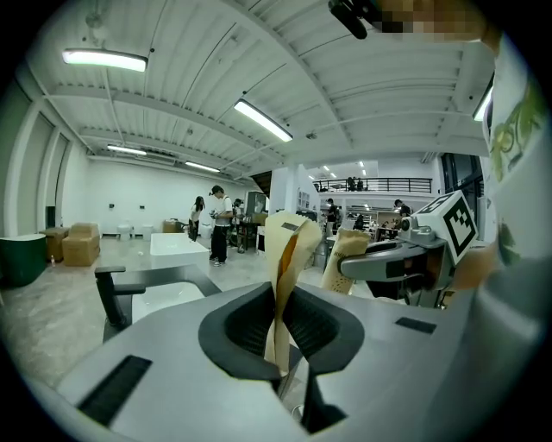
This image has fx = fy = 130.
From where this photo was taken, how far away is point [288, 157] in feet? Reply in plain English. 12.9 feet from the camera.
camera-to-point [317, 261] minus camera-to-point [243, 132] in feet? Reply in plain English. The gap is 1.8 feet.
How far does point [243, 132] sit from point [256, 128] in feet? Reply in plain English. Somewhere around 1.3 feet.
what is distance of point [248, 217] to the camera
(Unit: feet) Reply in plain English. Looks like 14.9 feet.
